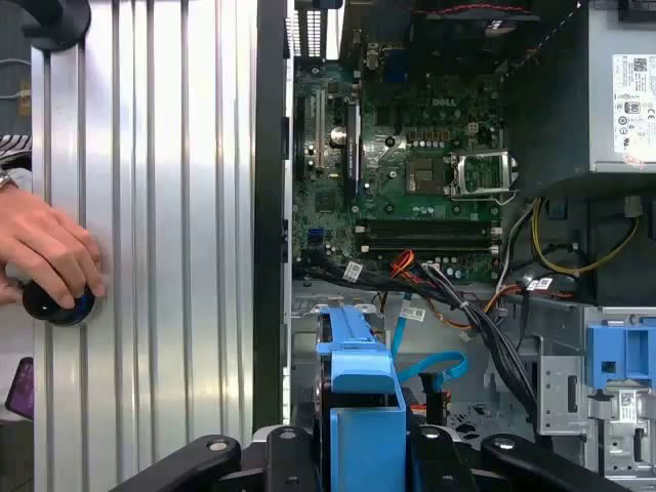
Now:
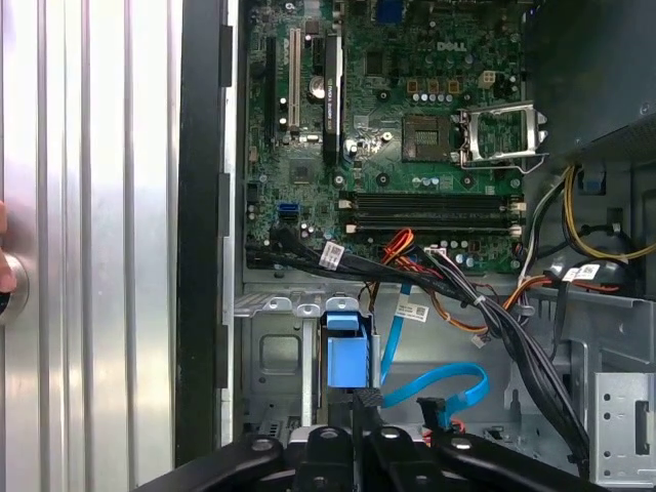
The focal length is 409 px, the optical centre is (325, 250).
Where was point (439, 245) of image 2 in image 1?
[433, 261]
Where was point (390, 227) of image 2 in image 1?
[395, 247]
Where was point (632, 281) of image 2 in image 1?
[587, 289]
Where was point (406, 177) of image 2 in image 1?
[408, 207]
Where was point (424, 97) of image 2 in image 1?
[422, 143]
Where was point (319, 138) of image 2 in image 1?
[339, 176]
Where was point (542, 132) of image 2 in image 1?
[514, 173]
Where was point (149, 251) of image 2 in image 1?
[202, 265]
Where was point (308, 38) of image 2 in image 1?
[330, 97]
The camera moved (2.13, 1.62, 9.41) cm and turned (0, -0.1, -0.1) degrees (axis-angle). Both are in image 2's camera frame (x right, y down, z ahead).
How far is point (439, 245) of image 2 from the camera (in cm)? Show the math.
Same point in image 1: (433, 261)
Lens distortion: small
Corrected for the turn = (433, 261) rotated by (0, 0.1, 0.1) degrees = (434, 261)
Shift in y = 261 - 245 = 16 px
Pixels from centre = 261 - 250 = 11 px
Depth = (focal length × move down - pixels from centre × move ahead) / shift = (409 × 1.62 - 11 × 9.41) / 16 = (662.58 - 103.51) / 16 = 559.07 / 16 = 34.9 cm
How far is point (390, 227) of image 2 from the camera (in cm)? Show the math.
Same point in image 1: (395, 247)
Lens distortion: small
Corrected for the turn = (395, 247) rotated by (0, 0.1, 0.1) degrees = (396, 247)
Shift in y = 247 - 227 = 20 px
Pixels from centre = 247 - 250 = -3 px
Depth = (focal length × move down - pixels from centre × move ahead) / shift = (409 × 1.62 - (-3) × 9.41) / 20 = (662.58 - (-28.23)) / 20 = 690.81 / 20 = 34.5 cm
